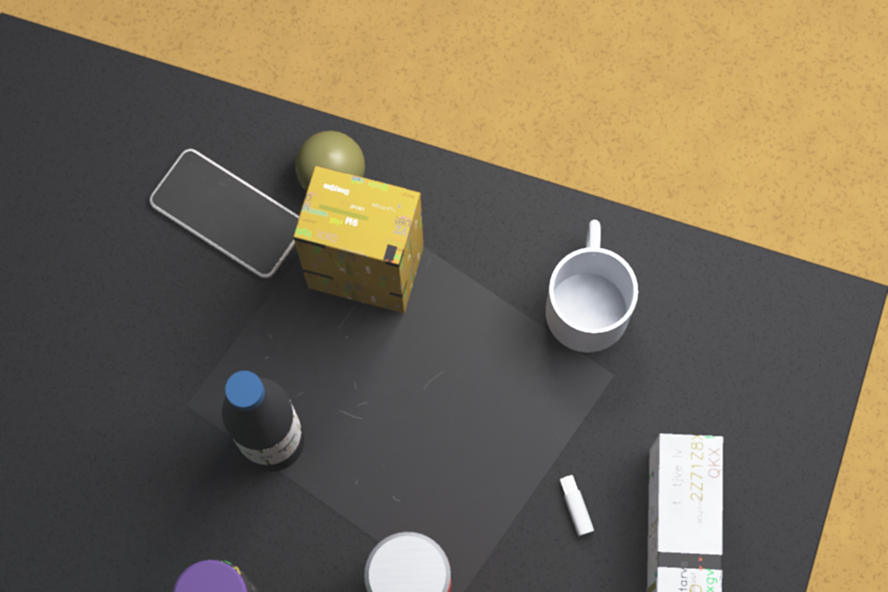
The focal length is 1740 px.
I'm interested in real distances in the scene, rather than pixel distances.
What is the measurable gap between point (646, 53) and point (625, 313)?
117.0cm

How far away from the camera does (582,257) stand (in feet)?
5.301

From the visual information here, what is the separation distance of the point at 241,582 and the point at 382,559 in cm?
12.2

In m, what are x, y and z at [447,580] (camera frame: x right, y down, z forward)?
(0.003, 0.244, 1.492)

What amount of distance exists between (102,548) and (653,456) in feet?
1.694

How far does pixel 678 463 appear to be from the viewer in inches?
60.69

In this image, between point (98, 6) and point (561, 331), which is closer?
point (561, 331)

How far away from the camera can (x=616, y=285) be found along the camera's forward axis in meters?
1.665

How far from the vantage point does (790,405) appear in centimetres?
164.1

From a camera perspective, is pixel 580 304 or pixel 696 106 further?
pixel 696 106

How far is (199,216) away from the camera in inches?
66.31

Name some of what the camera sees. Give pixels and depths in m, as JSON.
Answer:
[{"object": "mug", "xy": [590, 297], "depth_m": 1.665}, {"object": "bottle", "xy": [262, 422], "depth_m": 1.465}]

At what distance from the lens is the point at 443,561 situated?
4.904ft

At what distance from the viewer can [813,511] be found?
5.298ft

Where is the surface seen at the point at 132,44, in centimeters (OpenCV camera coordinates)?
(-49.4, -39.9, 275.9)

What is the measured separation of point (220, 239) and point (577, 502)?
425 mm

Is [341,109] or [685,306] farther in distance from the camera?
[341,109]

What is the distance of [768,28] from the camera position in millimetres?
2760
